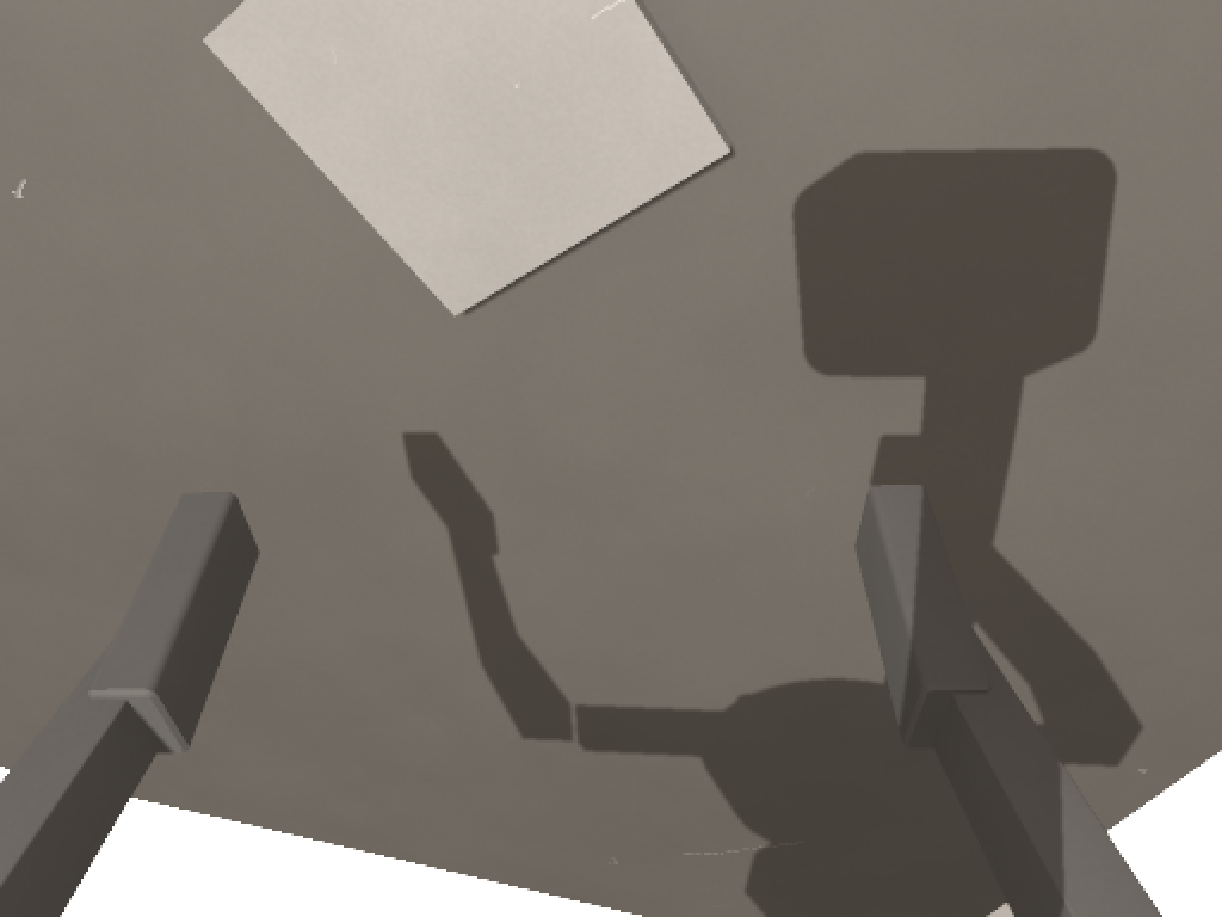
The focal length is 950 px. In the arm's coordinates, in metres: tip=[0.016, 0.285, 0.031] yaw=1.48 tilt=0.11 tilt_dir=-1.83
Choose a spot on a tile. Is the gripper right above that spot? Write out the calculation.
Tile: at (478, 120)
Going straight down, the gripper lands at: (597, 318)
Error right in the image ≈ -0.016 m
Error up in the image ≈ 0.036 m
Image right, in the arm's axes = (cos(yaw), sin(yaw)) = (cos(1.48), sin(1.48)) = (0.091, 0.996)
Image up, in the arm's axes = (-sin(yaw), cos(yaw)) = (-0.996, 0.091)
Move = error right × image right + error up × image up = -0.016 × (0.091, 0.996) + 0.036 × (-0.996, 0.091) = (-0.037, -0.013) m
Goal = tip + move = (0.016, 0.285) + (-0.037, -0.013) = (-0.021, 0.272) m
Length of the move = √((-0.037)² + (-0.013)²) = 0.039 m
Lined up (within 0.02 m)? 0.039 ≥ 0.02, so no
